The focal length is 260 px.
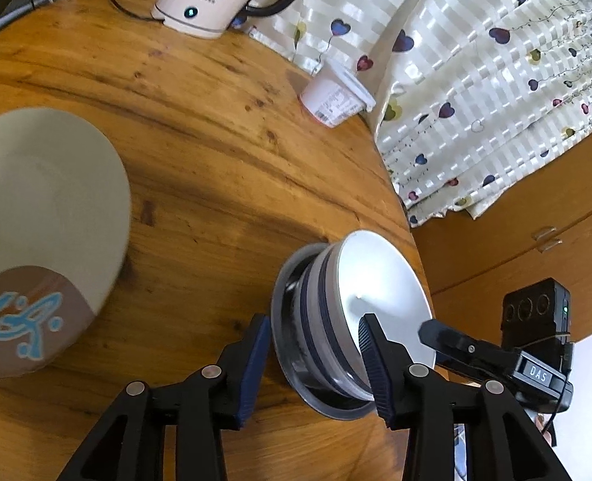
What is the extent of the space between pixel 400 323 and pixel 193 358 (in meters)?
0.145

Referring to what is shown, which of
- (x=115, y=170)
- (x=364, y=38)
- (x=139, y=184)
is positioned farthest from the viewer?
(x=364, y=38)

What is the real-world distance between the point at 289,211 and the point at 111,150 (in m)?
0.171

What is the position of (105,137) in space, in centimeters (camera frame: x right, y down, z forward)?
(-11.4, -6.2, 11.8)

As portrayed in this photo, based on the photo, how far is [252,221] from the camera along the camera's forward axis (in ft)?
0.715

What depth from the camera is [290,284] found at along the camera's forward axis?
0.157m

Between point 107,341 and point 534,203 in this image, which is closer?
point 107,341

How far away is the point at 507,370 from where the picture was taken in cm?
10.8

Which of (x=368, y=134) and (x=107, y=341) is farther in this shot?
(x=368, y=134)

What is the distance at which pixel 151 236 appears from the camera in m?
0.152

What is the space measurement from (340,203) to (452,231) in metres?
0.873

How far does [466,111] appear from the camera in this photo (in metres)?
0.676

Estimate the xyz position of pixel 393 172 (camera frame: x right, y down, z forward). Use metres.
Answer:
(0.379, -0.273, 0.959)

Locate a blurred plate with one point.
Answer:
(44, 208)

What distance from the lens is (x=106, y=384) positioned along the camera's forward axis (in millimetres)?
95

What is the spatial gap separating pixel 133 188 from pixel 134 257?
0.051m

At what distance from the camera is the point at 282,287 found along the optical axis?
15.3 cm

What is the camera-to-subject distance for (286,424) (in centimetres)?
14.9
